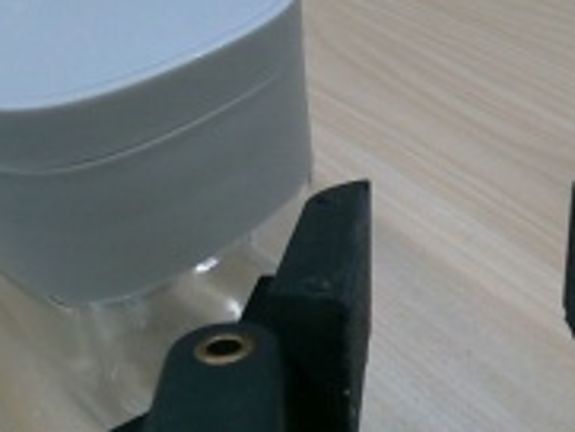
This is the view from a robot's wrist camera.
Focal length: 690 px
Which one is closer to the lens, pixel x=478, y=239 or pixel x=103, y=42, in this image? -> Pixel x=103, y=42.
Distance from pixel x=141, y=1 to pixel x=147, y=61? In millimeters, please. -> 21 millimeters.
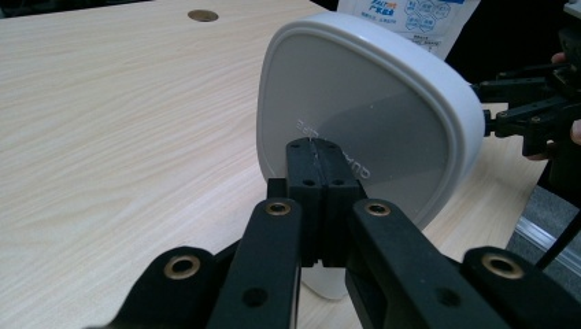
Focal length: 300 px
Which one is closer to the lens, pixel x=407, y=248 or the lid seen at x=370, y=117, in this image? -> Pixel x=407, y=248.
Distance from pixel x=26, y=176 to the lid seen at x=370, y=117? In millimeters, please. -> 269 millimeters.
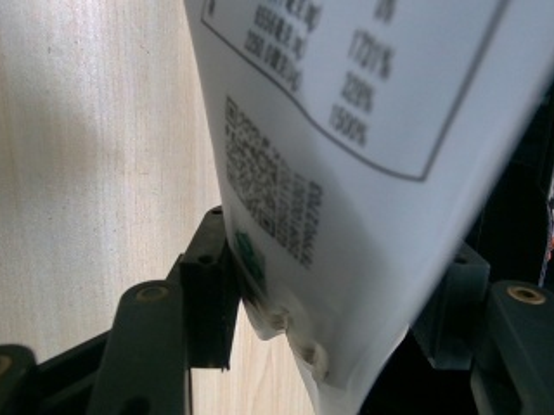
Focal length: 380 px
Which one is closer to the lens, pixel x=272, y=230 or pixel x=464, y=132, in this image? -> Pixel x=464, y=132.
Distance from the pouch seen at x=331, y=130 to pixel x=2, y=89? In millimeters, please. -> 130 millimeters.
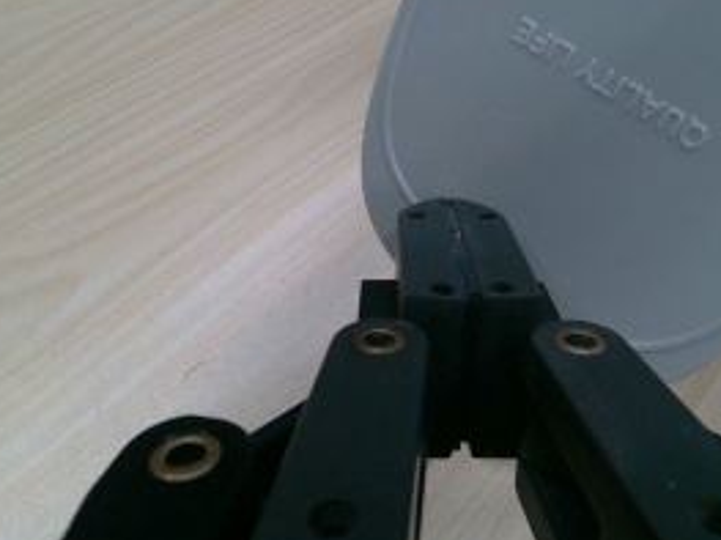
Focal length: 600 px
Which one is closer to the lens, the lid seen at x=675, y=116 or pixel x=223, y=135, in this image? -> The lid seen at x=675, y=116.
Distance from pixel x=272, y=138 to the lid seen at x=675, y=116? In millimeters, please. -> 194 millimeters.
